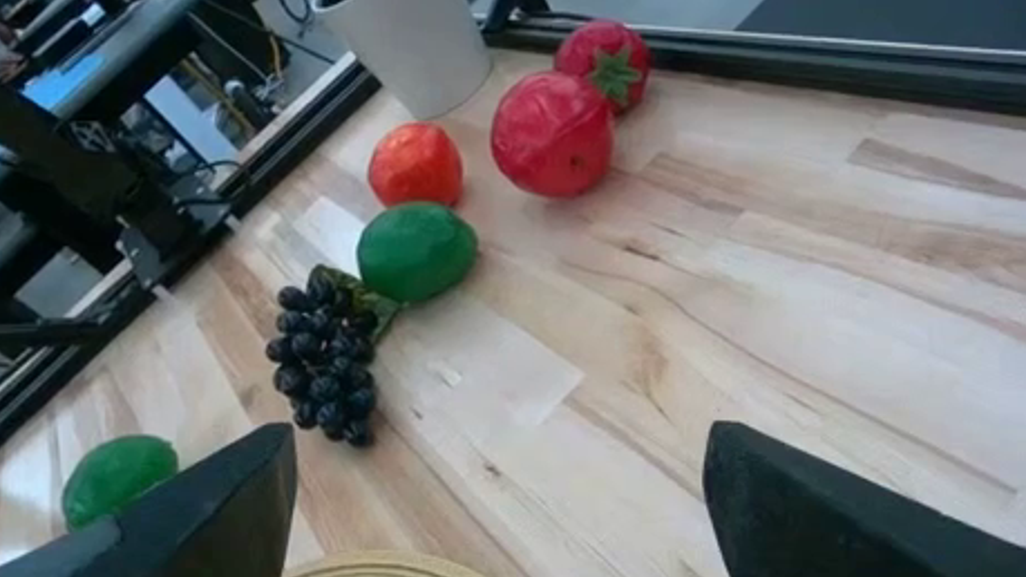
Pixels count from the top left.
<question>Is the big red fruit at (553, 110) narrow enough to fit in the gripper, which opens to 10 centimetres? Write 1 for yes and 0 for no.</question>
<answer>1</answer>
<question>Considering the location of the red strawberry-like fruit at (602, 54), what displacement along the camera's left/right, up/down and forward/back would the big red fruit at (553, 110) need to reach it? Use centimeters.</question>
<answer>Right 4.0 centimetres, up 5.0 centimetres, forward 3.7 centimetres</answer>
